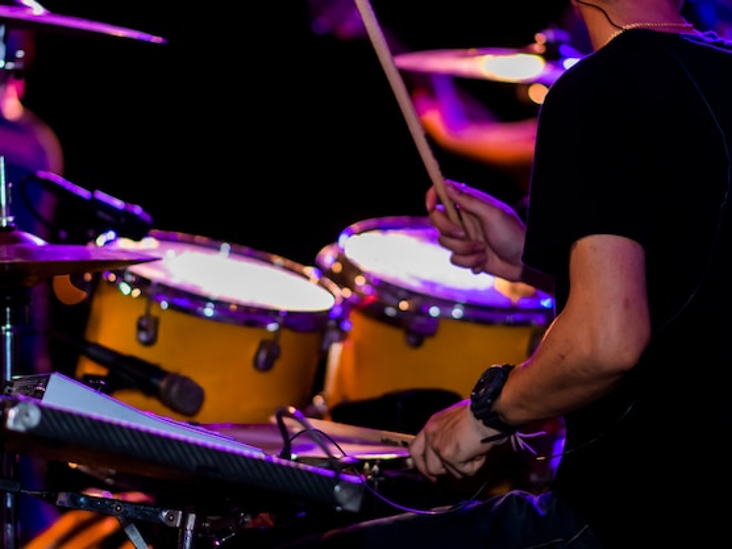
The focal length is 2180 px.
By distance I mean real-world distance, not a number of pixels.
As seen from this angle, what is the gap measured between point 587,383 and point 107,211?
2.18 meters

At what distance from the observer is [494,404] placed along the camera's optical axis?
3352mm

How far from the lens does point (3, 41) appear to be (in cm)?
553

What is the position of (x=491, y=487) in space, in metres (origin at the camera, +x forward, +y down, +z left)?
(5.79, 0.57, -0.33)

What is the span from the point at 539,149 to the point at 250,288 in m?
3.22

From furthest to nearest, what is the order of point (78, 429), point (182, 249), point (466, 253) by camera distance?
point (182, 249), point (466, 253), point (78, 429)

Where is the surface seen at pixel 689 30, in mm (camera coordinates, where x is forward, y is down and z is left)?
(3512, -392, -520)

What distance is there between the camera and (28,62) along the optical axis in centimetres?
770

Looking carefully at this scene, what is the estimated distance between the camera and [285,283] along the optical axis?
670 centimetres

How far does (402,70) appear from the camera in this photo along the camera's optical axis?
30.7ft

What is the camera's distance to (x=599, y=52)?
3.29m

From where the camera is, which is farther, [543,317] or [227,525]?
[543,317]

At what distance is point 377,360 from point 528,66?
1.49 meters

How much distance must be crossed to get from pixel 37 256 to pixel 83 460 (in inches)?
46.1

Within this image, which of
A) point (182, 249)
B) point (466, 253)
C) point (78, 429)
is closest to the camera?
point (78, 429)

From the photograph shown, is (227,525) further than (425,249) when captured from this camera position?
No

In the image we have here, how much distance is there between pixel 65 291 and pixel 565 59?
2540 mm

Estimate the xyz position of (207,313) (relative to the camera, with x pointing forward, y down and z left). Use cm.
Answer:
(576, 10, 42)

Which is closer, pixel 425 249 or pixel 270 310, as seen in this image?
pixel 270 310

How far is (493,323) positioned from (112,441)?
3879mm

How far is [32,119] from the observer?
302 inches

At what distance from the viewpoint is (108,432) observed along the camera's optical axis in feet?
7.54

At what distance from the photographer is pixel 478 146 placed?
9336 mm
